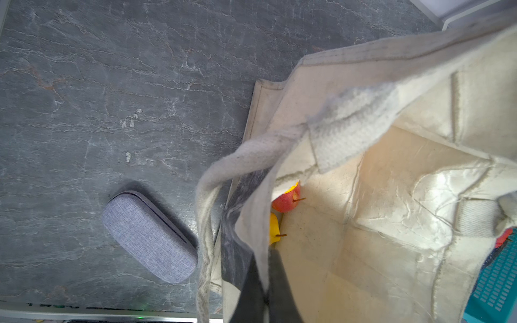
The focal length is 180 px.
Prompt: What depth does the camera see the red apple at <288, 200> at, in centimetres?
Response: 30.6

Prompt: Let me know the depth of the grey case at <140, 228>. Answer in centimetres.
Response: 26.2

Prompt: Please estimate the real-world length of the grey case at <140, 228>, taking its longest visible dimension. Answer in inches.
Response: 6.2

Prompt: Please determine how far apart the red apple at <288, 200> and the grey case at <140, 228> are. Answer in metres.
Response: 0.226

